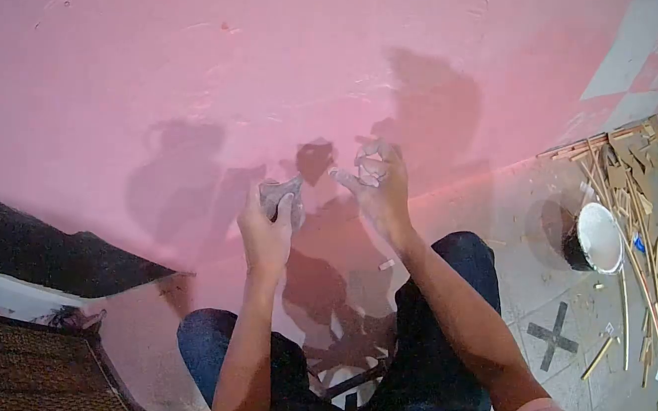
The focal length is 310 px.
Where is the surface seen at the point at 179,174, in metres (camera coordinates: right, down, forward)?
(-0.342, -0.078, 0.643)

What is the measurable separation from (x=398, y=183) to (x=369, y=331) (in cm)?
78.2

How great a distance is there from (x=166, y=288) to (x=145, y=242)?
0.41 meters

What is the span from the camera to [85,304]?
1161 mm

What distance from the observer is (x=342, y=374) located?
0.97m

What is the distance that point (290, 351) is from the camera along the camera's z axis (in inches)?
28.66

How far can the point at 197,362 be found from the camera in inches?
16.69

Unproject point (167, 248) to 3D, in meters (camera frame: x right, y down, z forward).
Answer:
(-0.555, 0.143, 0.939)

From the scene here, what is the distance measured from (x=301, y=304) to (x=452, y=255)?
73.3 centimetres

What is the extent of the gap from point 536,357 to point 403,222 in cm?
100.8

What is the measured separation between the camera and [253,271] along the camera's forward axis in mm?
418

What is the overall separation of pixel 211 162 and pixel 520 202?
1.25 meters

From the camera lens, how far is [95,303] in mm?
1195

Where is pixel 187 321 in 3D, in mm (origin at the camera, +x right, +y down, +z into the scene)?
(-248, 204, 471)

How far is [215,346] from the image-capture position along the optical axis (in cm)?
43.6

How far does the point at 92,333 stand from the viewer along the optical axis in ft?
3.47

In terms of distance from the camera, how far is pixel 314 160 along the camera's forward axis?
0.77 m
